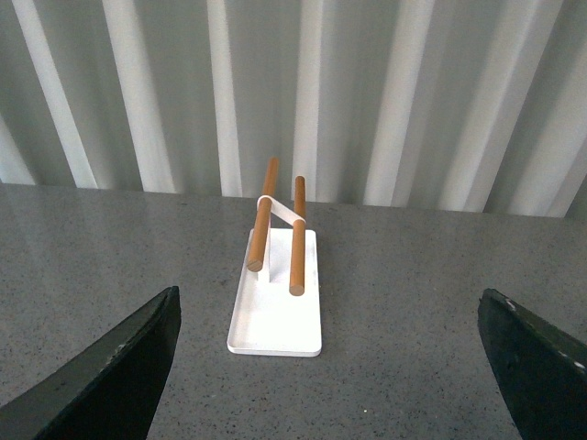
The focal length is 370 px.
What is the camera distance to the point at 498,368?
91 millimetres

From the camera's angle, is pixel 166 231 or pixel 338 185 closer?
pixel 166 231

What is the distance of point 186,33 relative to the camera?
59.5 cm

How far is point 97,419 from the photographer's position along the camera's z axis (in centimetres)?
6.5

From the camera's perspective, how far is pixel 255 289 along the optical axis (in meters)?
0.500

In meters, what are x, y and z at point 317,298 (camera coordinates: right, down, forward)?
(0.033, 0.098, 0.491)

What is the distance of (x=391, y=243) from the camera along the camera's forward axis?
2.030 feet

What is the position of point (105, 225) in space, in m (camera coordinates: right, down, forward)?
(-0.323, -0.001, 0.628)

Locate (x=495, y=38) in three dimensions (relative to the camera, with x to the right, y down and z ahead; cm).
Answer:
(31.8, -29.3, 56.9)

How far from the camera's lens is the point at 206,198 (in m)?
0.722

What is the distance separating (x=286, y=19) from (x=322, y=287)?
0.416 metres

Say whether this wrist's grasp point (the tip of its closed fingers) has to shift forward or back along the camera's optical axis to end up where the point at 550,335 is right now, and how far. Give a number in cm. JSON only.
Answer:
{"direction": "back", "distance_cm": 2.3}

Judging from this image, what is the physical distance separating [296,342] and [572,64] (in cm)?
61.2

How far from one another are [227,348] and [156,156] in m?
0.424

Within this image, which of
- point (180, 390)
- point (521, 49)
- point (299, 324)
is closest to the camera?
point (180, 390)

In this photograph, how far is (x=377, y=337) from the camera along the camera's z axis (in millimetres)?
441

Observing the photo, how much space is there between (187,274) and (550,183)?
2.178 feet

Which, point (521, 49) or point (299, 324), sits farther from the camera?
point (521, 49)

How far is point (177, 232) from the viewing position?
0.617 metres

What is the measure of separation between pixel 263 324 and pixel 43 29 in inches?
22.13

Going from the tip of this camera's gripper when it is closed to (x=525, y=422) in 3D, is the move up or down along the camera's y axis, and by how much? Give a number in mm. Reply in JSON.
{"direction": "down", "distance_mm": 24}

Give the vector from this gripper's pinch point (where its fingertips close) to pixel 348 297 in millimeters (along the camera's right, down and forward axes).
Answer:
(66, 77, 399)

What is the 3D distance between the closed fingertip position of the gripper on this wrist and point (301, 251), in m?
0.285

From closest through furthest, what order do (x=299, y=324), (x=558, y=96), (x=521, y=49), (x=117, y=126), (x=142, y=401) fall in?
1. (x=142, y=401)
2. (x=299, y=324)
3. (x=521, y=49)
4. (x=558, y=96)
5. (x=117, y=126)

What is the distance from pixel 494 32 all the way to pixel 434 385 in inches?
20.89

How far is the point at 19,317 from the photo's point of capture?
0.444 metres

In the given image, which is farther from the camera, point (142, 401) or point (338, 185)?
point (338, 185)
